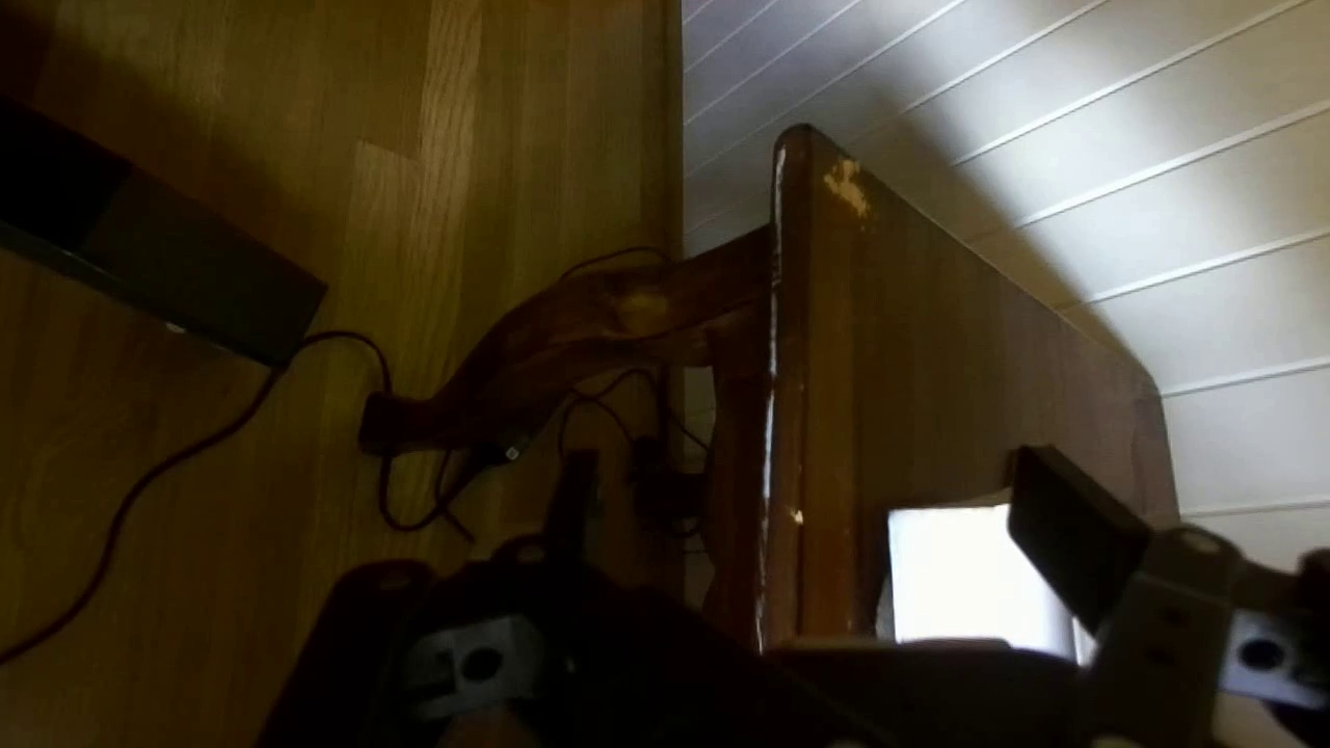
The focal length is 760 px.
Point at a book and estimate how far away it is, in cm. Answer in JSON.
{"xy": [945, 571], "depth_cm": 21.0}
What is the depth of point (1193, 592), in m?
0.10
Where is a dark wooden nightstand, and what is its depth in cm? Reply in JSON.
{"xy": [935, 353], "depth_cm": 32.0}
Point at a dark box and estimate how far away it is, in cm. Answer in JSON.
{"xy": [176, 238], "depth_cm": 48.9}
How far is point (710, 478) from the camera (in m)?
0.31
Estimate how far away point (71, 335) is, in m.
0.56
